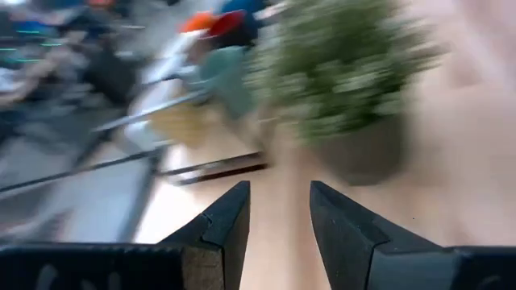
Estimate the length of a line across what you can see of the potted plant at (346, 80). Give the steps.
True size ≈ 12.8 cm
Edge pixels: (300, 136), (401, 16)
Size in pixels = √((401 − 300)² + (136 − 16)²) = 157 px
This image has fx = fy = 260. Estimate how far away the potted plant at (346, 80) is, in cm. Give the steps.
Distance = focal length × true size / size in pixels = 260 × 12.8 / 157 = 21.2 cm
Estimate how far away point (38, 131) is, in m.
3.268
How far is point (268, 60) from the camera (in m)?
0.231
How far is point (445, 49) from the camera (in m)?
0.414
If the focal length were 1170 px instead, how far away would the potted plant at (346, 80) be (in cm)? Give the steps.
Distance = focal length × true size / size in pixels = 1170 × 12.8 / 157 = 95.4 cm
